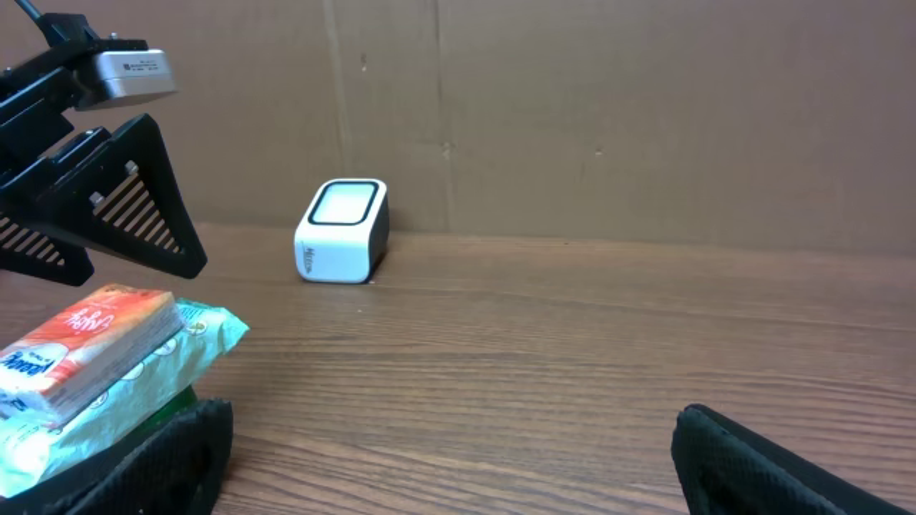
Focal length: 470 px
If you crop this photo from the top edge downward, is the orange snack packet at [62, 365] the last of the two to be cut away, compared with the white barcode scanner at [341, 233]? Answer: yes
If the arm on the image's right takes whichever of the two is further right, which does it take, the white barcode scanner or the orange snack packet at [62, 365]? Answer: the white barcode scanner
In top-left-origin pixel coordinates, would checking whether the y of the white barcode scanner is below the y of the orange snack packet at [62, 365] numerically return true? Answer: yes
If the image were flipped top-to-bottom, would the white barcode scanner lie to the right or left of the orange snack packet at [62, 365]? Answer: right
